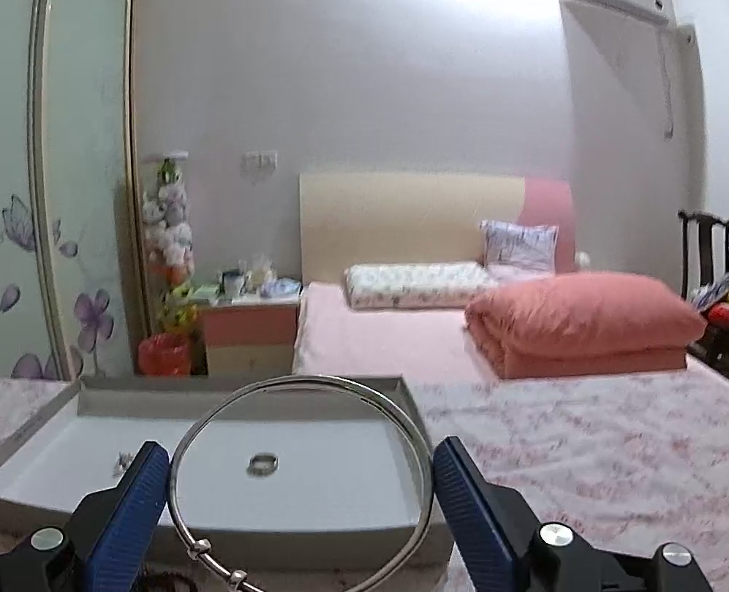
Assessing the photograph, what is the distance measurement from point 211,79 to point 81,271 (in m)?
1.190

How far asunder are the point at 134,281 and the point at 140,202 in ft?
1.366

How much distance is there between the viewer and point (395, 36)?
6.874 ft

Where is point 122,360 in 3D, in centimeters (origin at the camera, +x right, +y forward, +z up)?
(-116.6, 194.9, -30.3)

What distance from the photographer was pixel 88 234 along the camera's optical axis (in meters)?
1.650

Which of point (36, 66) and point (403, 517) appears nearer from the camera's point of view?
point (403, 517)

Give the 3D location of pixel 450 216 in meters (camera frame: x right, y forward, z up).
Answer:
(0.438, 2.231, 0.400)

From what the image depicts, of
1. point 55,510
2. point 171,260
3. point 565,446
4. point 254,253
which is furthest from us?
point 254,253

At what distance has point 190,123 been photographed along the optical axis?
208.9cm

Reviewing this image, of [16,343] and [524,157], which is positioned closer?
[16,343]

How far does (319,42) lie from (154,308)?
64.23 inches

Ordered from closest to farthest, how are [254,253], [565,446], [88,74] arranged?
[565,446], [88,74], [254,253]

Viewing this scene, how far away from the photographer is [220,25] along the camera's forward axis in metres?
1.995

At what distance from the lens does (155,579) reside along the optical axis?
0.191 metres

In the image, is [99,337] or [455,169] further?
[455,169]

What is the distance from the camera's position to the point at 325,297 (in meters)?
2.027

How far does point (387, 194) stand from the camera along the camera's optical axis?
86.50 inches

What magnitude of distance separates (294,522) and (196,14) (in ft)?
8.283

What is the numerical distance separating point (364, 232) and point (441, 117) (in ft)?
2.428

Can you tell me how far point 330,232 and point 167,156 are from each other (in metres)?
0.901

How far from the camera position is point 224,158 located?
214.6 centimetres

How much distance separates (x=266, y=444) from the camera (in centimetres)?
34.9

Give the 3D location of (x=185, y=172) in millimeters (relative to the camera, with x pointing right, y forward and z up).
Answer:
(-901, 2135, 654)
